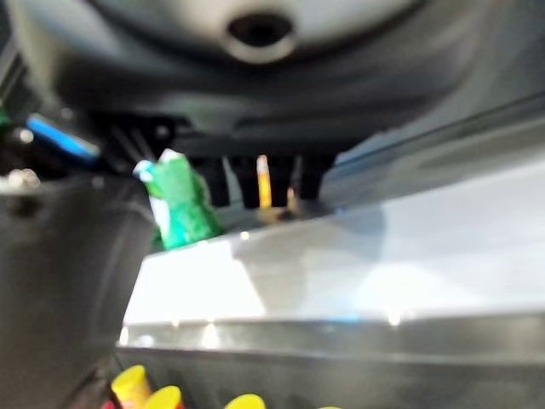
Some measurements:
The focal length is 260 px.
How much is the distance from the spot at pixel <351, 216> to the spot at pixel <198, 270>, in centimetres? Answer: 7 centimetres.
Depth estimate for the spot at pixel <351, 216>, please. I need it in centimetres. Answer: 8 centimetres.
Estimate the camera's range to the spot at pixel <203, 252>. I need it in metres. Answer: 0.11 metres.
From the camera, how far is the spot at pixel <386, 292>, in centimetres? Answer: 7 centimetres.
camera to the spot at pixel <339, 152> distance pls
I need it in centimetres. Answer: 9 centimetres.
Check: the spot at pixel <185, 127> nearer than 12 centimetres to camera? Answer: Yes.
